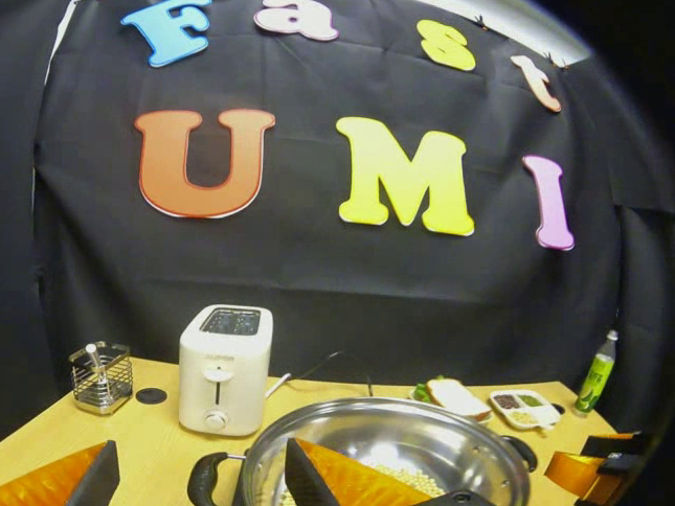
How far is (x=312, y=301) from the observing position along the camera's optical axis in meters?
0.724

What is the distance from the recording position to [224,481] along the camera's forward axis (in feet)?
0.833

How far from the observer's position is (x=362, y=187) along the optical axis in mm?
762

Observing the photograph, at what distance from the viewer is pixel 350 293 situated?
739 millimetres

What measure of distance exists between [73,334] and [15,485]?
2.439 ft

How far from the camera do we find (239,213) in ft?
2.280

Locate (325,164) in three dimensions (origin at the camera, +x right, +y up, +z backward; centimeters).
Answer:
(-1.4, 22.5, -73.9)

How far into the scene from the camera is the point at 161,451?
28.8 cm

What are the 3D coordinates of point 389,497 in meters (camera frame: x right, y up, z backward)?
(0.028, -0.089, -0.085)

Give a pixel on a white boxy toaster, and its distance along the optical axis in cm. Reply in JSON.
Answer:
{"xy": [222, 366], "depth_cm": 35.7}

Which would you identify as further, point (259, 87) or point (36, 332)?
point (259, 87)

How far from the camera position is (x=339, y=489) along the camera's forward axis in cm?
9.1

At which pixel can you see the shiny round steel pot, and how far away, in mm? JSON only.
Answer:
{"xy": [394, 444], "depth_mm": 306}

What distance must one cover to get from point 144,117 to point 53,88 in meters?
0.321

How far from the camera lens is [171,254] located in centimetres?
65.7

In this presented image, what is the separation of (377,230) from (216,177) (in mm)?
379

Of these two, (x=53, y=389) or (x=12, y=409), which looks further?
(x=53, y=389)

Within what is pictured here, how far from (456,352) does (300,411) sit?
595mm
